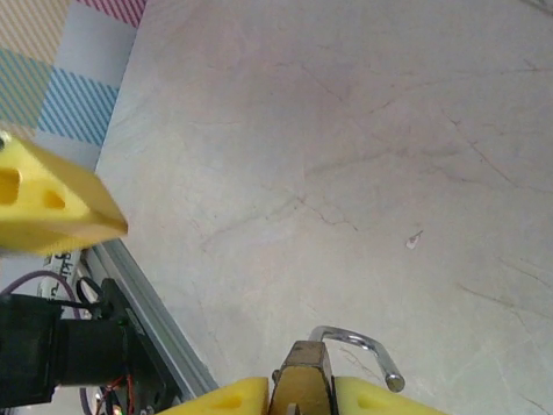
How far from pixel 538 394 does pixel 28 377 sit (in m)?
0.354

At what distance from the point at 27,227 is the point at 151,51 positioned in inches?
18.52

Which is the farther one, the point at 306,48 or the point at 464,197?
the point at 306,48

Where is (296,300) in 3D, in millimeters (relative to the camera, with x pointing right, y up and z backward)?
(13, -58, -281)

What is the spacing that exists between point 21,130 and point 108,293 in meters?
0.275

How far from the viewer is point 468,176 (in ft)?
0.684

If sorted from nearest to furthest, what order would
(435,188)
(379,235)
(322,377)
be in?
(322,377)
(435,188)
(379,235)

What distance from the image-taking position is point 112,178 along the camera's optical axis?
22.89 inches

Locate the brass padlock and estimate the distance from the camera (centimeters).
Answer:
(303, 378), 8.2 centimeters

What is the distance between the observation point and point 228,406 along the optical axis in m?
0.078

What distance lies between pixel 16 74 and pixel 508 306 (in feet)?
2.057

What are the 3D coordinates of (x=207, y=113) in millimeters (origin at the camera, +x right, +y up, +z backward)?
(-62, 84, -417)

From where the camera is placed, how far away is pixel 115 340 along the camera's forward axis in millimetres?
420

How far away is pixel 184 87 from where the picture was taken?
465mm

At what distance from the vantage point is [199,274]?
377mm

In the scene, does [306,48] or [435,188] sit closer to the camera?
[435,188]

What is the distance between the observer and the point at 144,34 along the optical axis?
1.919 feet

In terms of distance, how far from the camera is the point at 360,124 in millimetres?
268
